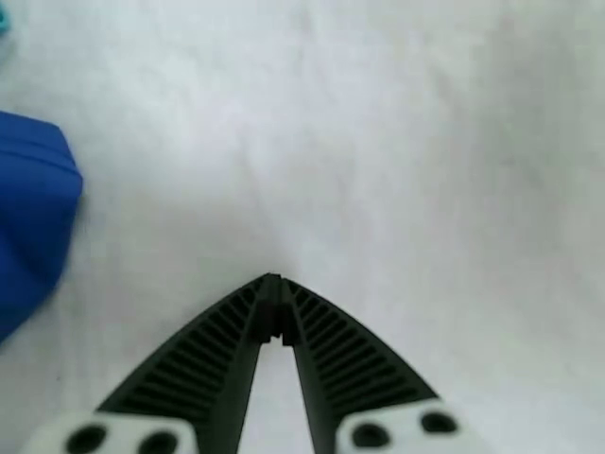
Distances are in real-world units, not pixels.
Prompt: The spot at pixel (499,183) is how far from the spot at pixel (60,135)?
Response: Approximately 0.119 m

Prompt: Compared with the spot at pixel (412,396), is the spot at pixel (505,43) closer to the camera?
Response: No

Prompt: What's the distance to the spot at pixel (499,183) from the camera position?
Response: Approximately 0.117 m

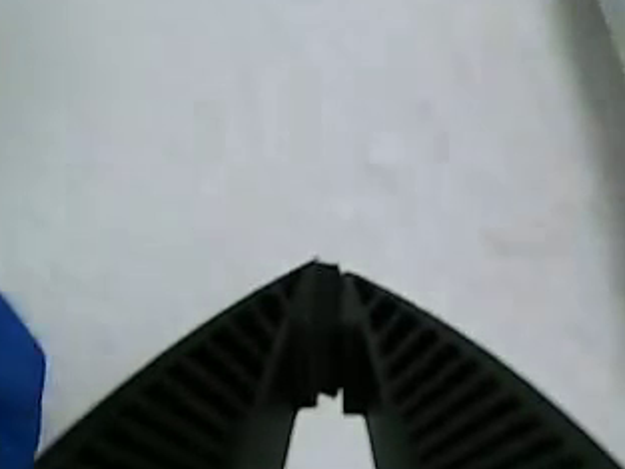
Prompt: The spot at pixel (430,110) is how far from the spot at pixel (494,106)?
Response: Approximately 0.016 m

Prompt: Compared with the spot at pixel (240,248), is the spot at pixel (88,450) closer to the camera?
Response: Yes

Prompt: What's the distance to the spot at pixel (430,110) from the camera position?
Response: Approximately 0.216 m

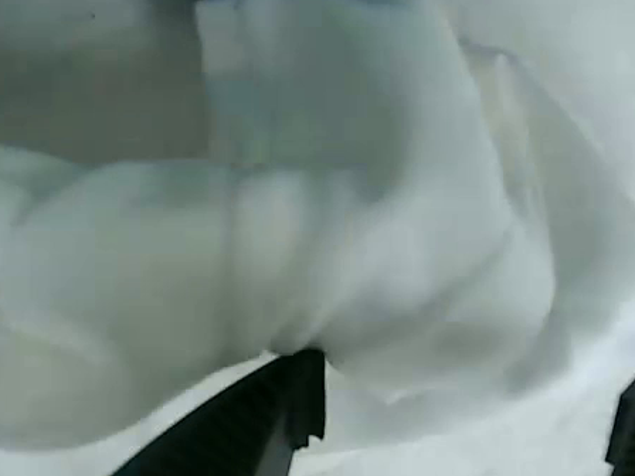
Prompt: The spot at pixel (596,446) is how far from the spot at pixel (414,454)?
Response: Approximately 0.057 m

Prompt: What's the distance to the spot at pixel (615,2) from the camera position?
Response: Approximately 0.172 m

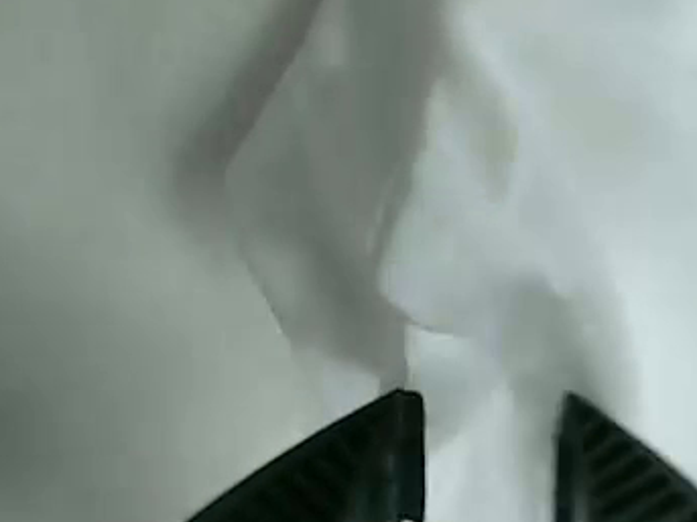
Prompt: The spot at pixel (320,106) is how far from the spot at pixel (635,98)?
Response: Approximately 0.047 m

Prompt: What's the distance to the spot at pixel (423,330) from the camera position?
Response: Approximately 0.138 m

